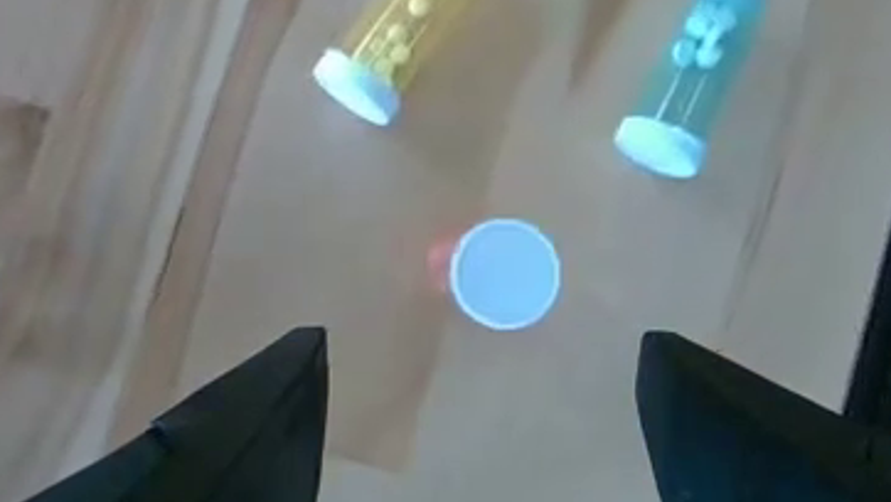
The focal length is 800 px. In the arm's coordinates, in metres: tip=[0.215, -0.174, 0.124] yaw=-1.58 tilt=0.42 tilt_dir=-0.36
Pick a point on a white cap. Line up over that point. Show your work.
White cap: pixel (505, 269)
Going straight down, the gripper lands at: (390, 310)
Gap right in the image ≈ 0.021 m
Gap up in the image ≈ 0.013 m
Image right, in the arm's axes = (cos(yaw), sin(yaw)) = (cos(-1.58), sin(-1.58)) = (-0.009, -1.000)
Image up, in the arm's axes = (-sin(yaw), cos(yaw)) = (1.000, -0.009)
Move = gap right · image right + gap up · image up = 0.021 · (-0.009, -1.000) + 0.013 · (1.000, -0.009) = (0.013, -0.021) m
New position = tip + move = (0.215, -0.174) + (0.013, -0.021) = (0.228, -0.195) m
Length of the move = √(0.013² + (-0.021)²) = 0.025 m
Lined up to begin with (within 0.02 m)? 0.025 ≥ 0.02, so no
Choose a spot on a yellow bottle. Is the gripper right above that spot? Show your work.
Yellow bottle: pixel (367, 67)
Going straight down, the gripper lands at: (390, 310)
Gap right in the image ≈ -0.010 m
Gap up in the image ≈ 0.070 m
Image right, in the arm's axes = (cos(yaw), sin(yaw)) = (cos(-1.58), sin(-1.58)) = (-0.009, -1.000)
Image up, in the arm's axes = (-sin(yaw), cos(yaw)) = (1.000, -0.009)
Move = gap right · image right + gap up · image up = -0.010 · (-0.009, -1.000) + 0.070 · (1.000, -0.009) = (0.070, 0.009) m
New position = tip + move = (0.215, -0.174) + (0.070, 0.009) = (0.285, -0.165) m
Length of the move = √(0.070² + 0.009²) = 0.071 m
Lined up (within 0.02 m)? 0.071 ≥ 0.02, so no
